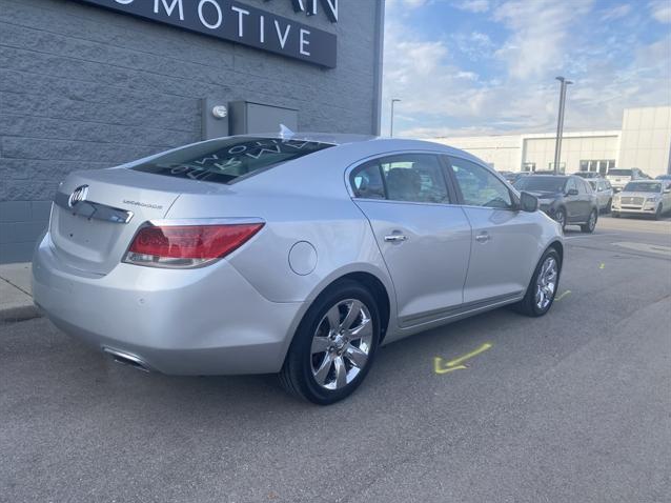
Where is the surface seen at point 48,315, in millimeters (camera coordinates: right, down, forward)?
(-1642, 365, 3096)

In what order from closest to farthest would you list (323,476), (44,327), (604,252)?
1. (323,476)
2. (44,327)
3. (604,252)

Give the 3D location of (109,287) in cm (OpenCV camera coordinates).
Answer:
(-112, 18, 267)

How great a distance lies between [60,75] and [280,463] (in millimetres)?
6109

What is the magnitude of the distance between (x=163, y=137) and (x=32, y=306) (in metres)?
3.78

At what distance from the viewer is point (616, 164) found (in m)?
51.9

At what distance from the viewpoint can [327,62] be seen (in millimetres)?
10235

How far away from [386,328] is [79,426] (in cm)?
194

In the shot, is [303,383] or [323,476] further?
[303,383]

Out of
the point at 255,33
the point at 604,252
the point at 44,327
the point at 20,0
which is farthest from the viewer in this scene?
the point at 604,252

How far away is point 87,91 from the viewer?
7070mm

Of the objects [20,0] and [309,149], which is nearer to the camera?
[309,149]

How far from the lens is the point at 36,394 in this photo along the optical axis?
133 inches

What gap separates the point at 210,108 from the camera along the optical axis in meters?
8.40

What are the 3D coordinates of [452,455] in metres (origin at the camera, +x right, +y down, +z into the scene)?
(0.63, 1.09, 2.89)

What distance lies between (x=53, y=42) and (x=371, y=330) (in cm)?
580

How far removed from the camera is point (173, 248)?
2.61 m

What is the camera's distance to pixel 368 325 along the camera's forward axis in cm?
345

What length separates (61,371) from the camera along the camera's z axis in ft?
12.1

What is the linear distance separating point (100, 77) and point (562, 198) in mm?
11115

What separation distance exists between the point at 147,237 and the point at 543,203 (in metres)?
12.6

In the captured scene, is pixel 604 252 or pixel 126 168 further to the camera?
pixel 604 252

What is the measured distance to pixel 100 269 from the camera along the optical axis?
276 centimetres
